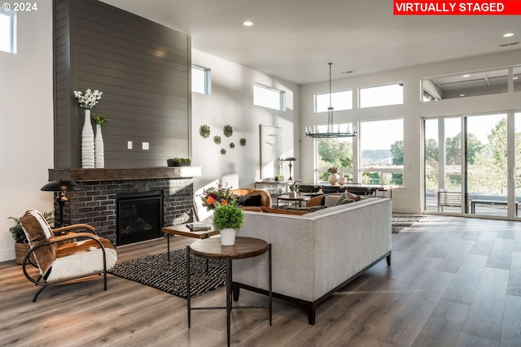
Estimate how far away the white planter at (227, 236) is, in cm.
271.1
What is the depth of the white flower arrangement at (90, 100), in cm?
484.0
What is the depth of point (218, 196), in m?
4.070
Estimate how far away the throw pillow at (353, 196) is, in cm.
431.6
